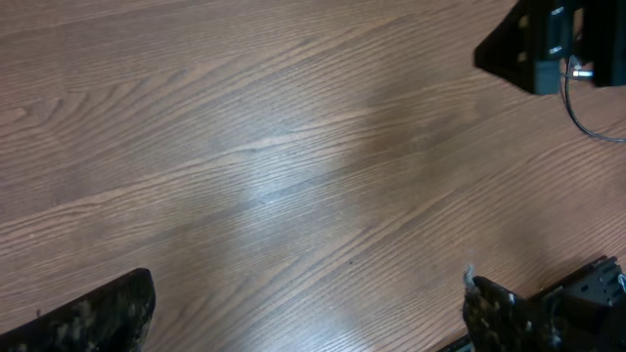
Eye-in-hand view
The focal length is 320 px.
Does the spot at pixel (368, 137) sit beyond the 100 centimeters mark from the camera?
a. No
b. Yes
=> a.
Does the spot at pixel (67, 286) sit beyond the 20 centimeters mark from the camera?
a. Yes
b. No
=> a.
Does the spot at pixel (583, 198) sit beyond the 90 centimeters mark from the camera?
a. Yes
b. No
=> b.
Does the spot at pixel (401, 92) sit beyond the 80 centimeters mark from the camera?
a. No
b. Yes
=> a.
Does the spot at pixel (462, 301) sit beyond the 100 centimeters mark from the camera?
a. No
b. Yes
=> a.
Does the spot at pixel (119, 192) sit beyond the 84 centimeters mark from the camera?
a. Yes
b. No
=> b.
